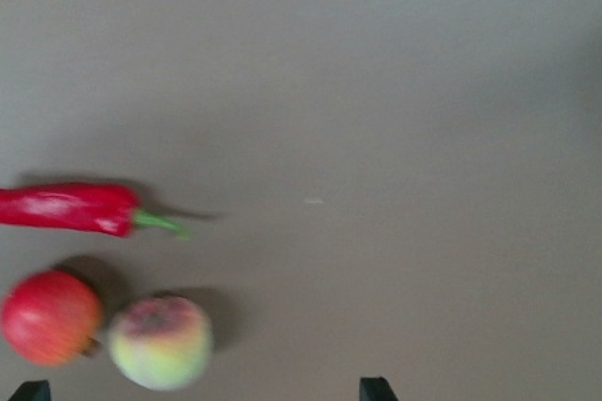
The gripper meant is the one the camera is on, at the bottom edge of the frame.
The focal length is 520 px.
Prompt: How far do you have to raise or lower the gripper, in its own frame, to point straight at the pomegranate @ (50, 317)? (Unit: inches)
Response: down: 2.4 in

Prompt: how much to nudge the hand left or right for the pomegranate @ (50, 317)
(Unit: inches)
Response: left: 5.3 in

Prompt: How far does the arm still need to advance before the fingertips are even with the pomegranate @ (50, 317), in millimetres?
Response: 237 mm

